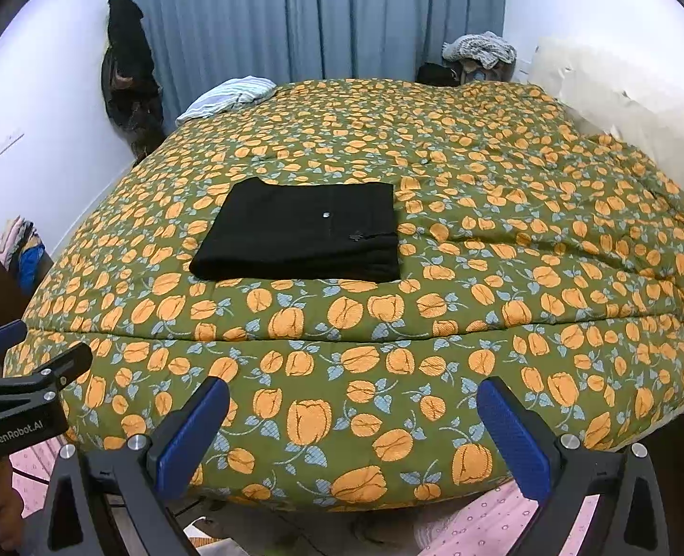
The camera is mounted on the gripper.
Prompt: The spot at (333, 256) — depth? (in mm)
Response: Close to 404 millimeters.

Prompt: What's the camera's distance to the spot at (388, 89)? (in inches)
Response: About 49.3 inches from the camera.

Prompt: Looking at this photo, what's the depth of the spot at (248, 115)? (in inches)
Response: That's 41.1 inches.

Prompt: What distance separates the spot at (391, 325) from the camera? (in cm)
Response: It's 34.9 centimeters away.

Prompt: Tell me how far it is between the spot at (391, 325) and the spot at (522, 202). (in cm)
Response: ~40.9 centimeters

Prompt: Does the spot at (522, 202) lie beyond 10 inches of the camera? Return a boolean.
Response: True

